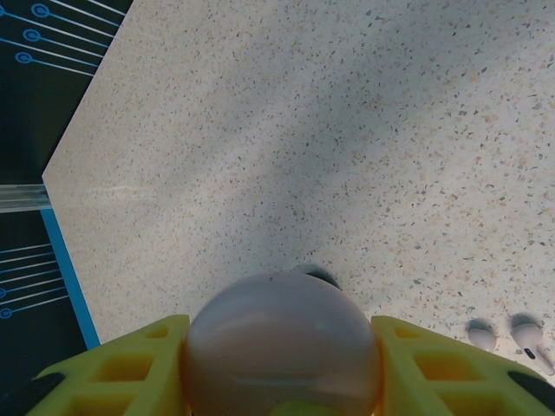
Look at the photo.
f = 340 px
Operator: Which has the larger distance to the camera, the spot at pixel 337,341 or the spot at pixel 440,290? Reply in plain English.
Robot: The spot at pixel 440,290 is further away.
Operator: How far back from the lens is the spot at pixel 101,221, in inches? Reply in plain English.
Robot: The camera is 20.5 inches from the spot at pixel 101,221.
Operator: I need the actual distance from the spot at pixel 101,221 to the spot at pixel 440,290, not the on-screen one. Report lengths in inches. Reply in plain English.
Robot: Roughly 18.9 inches.
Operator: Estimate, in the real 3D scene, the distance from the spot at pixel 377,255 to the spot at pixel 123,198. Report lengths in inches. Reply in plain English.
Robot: Roughly 14.5 inches in a straight line.
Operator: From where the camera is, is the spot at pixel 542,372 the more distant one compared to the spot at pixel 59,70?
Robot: No
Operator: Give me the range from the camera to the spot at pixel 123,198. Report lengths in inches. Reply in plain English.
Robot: 18.8 inches or so.
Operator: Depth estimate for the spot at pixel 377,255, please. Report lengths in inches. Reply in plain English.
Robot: 10.6 inches or so.
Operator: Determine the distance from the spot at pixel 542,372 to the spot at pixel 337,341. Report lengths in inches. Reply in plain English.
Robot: I'd say 8.7 inches.
